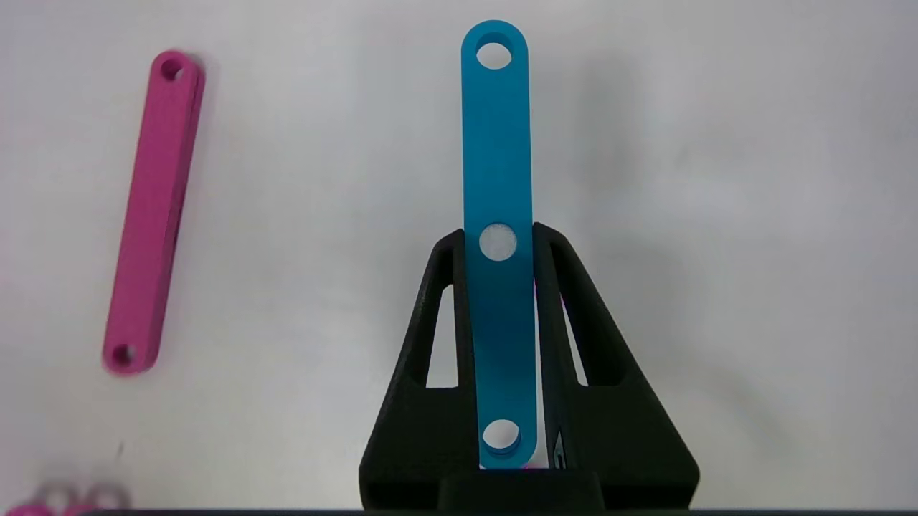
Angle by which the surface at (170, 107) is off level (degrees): 2
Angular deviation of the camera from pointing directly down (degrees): 6
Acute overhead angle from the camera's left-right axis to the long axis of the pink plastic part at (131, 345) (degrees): 82
